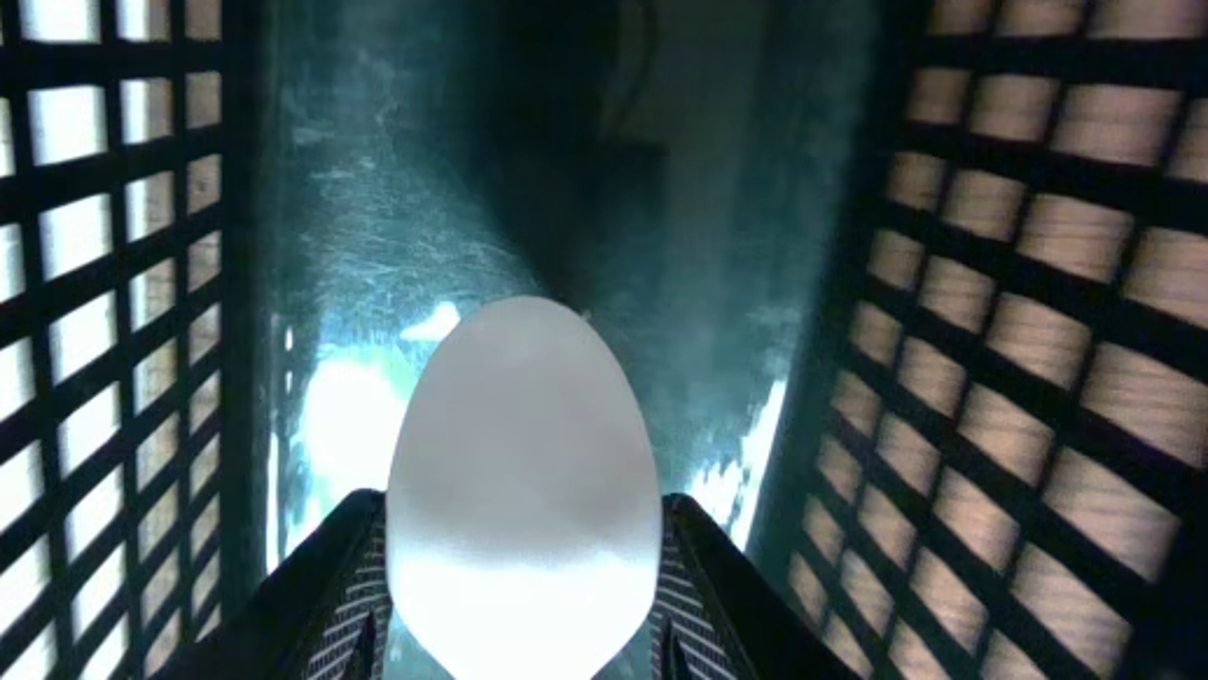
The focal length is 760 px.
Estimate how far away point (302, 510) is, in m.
0.153
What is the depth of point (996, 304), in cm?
9.7
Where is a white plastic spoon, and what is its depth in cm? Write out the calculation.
Location: (524, 496)
Endpoints: (389, 497), (657, 497)
Apparent span = 657 - 389 = 268 px
Actual span ≈ 3.4 cm
Depth = focal length · actual span / apparent span = 760 · 3.4 / 268 = 9.6 cm
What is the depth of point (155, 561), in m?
0.115
